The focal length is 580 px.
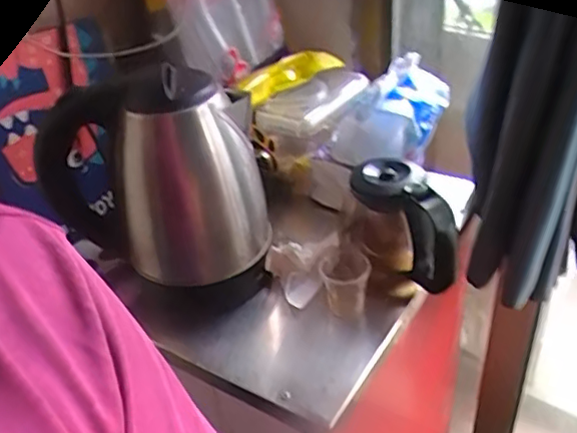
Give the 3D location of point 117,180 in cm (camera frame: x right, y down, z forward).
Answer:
(-17.0, -3.5, 58.0)

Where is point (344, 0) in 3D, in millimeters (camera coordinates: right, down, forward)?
(86, -333, 895)

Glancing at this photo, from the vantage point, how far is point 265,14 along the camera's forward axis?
0.82 meters

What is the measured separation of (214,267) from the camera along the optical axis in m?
0.61

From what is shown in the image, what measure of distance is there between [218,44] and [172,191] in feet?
0.86

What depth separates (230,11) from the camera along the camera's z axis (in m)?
0.79

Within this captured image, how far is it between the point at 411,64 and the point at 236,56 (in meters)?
0.24

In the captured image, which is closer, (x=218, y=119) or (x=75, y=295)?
(x=75, y=295)

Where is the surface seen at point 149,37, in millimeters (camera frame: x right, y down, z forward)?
(-182, -235, 762)

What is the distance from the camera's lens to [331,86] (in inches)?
35.23

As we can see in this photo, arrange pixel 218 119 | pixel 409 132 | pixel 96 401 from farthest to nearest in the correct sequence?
pixel 409 132 → pixel 218 119 → pixel 96 401

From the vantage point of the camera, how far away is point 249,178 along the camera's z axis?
616 millimetres

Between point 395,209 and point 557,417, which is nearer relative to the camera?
point 395,209

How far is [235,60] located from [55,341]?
0.58m

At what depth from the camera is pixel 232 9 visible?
78.9 cm

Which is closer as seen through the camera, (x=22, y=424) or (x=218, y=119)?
(x=22, y=424)

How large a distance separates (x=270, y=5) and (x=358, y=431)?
1.10 metres

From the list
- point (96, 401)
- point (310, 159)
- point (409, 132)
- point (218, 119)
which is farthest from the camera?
point (310, 159)

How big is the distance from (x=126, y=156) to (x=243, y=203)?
0.13 metres

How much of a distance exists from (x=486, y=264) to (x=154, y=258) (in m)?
0.48

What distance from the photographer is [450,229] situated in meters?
0.58

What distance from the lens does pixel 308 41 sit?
998 millimetres

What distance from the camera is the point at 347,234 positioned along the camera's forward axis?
665 mm
